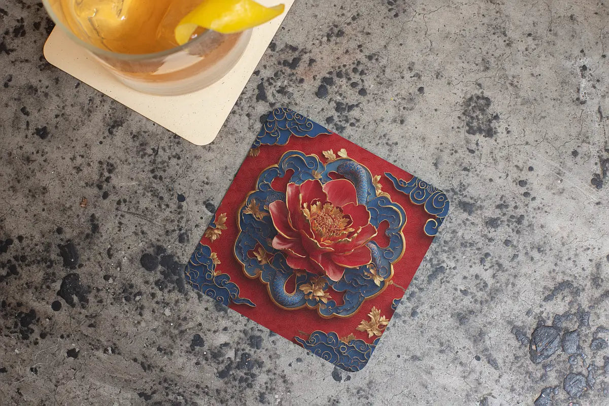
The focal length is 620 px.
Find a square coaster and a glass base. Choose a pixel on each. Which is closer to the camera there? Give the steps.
Square coaster: at (316, 240), depth ~ 29.8 cm
Glass base: at (189, 77), depth ~ 24.8 cm
Depths: 24.8 < 29.8
Closer to the camera: glass base
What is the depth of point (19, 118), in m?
0.32
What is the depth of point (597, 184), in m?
0.33
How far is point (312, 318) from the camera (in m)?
0.32
